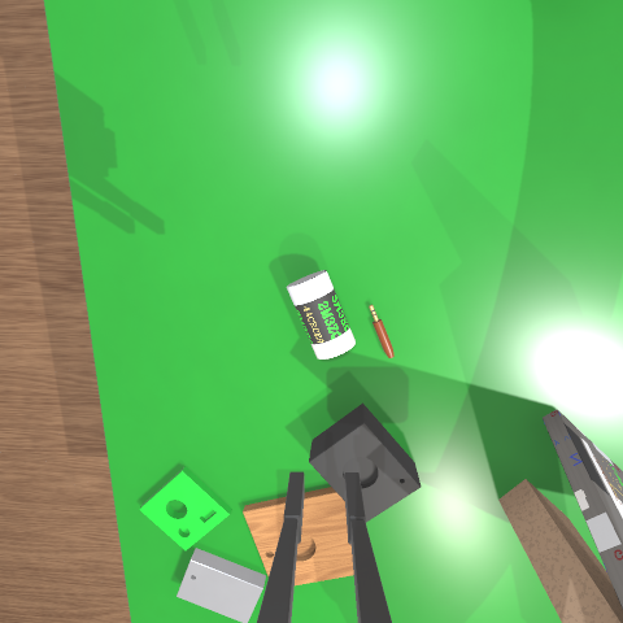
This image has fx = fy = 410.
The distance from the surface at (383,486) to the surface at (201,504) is 17 cm.
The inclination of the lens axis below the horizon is 75°.
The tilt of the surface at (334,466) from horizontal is 0°.
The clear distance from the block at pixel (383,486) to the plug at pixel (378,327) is 5 cm.
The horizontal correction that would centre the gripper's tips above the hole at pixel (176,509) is 22 cm.
